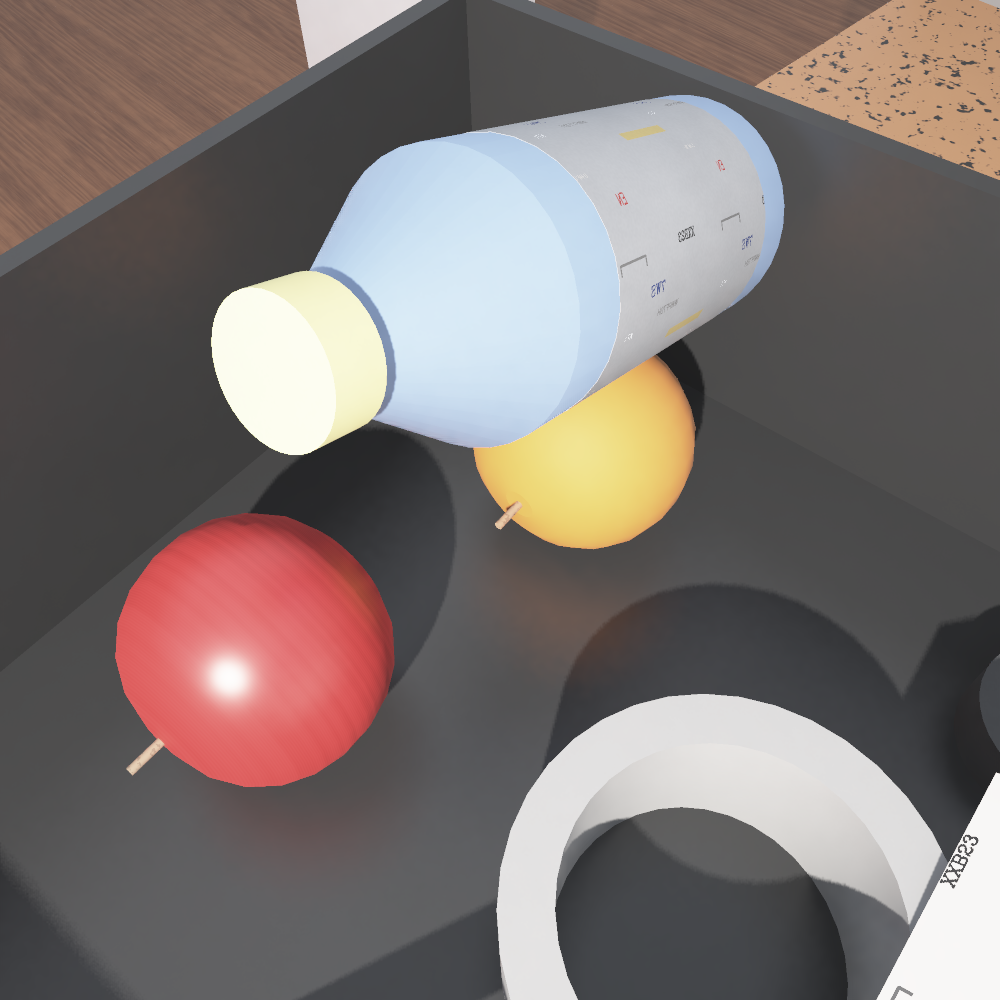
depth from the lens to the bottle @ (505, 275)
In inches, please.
It's about 6.9 inches away.

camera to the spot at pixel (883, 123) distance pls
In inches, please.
The camera is 18.2 inches from the spot at pixel (883, 123).

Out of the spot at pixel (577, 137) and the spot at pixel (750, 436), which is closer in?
The spot at pixel (577, 137) is closest.

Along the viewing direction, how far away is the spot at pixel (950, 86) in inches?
Close to 18.9 inches.

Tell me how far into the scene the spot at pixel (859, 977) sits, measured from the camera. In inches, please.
9.1 inches from the camera.

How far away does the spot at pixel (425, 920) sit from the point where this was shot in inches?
Maybe 9.8 inches.

